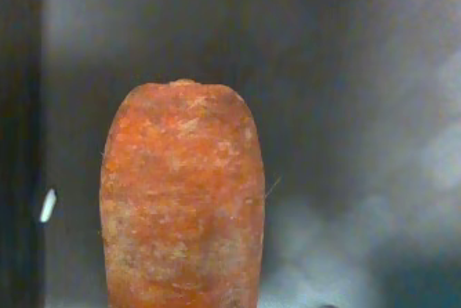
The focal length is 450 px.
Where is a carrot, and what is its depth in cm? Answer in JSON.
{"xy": [181, 258], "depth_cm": 6.9}
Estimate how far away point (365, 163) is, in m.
0.101
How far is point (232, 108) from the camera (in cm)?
7.2
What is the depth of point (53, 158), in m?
0.098
